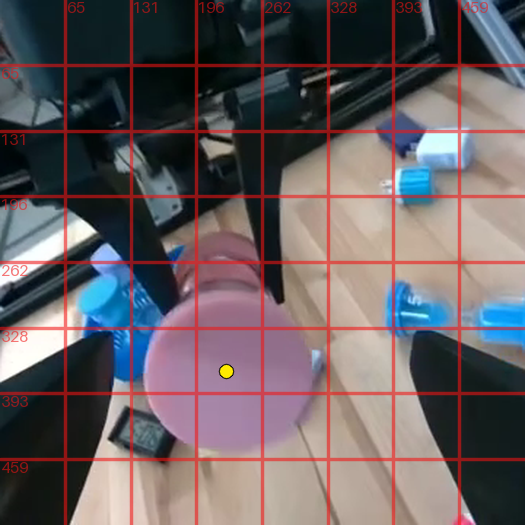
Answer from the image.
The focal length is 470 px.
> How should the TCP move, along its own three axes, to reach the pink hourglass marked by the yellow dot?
left 0.9 cm; down 1.0 cm; forward 0.6 cm
